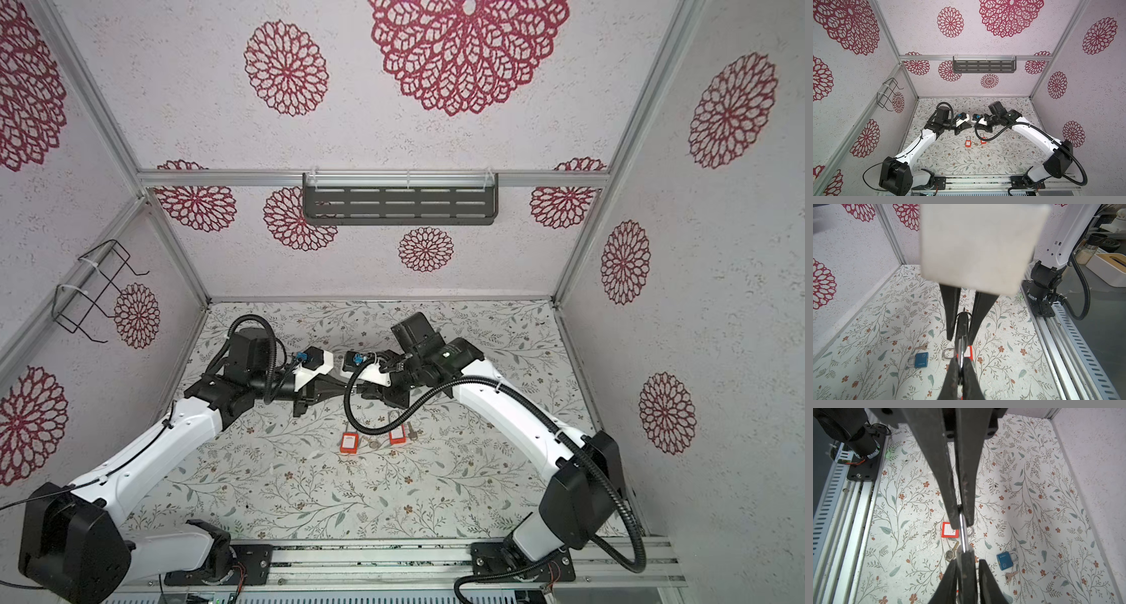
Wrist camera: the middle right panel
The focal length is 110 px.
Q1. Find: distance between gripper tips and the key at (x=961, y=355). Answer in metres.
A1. 0.013 m

